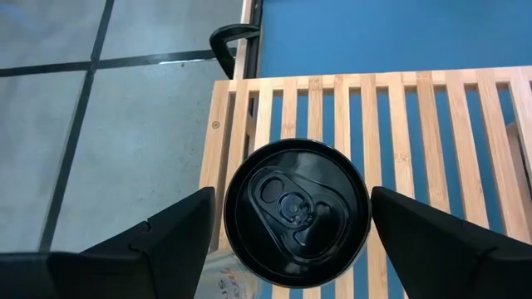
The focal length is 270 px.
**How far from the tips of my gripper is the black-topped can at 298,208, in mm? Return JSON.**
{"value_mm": 5}

